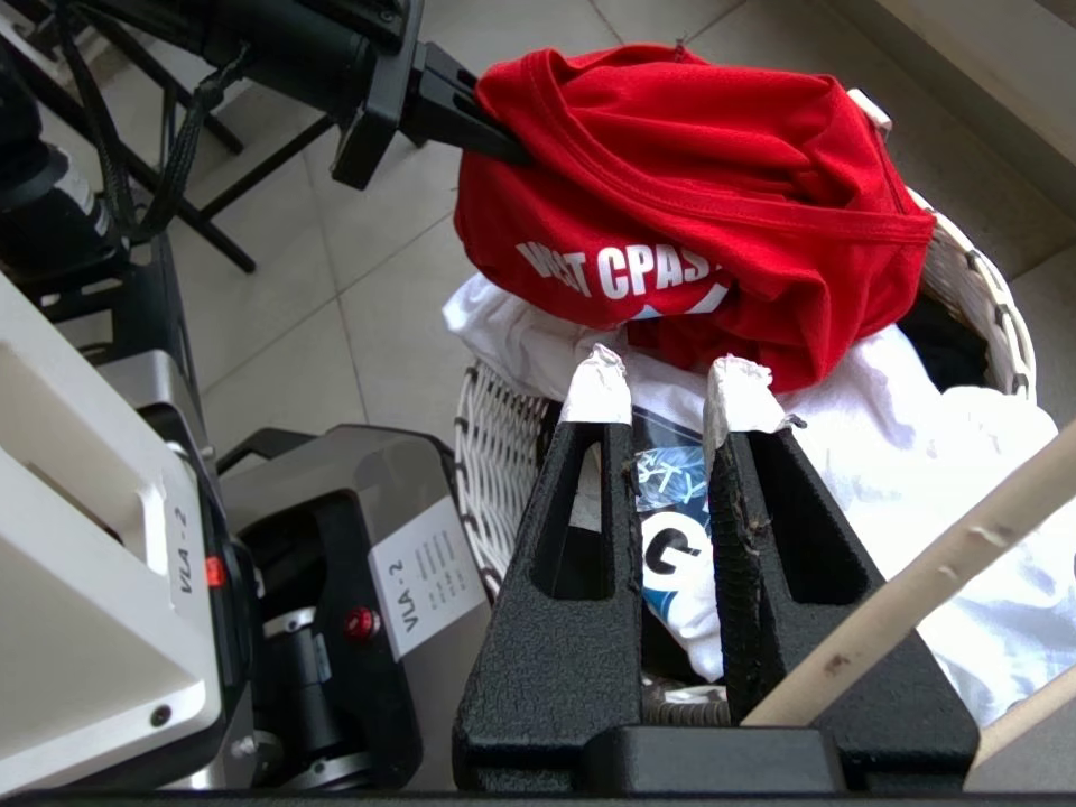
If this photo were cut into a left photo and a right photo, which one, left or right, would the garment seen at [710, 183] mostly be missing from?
left

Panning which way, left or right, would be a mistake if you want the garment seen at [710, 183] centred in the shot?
left

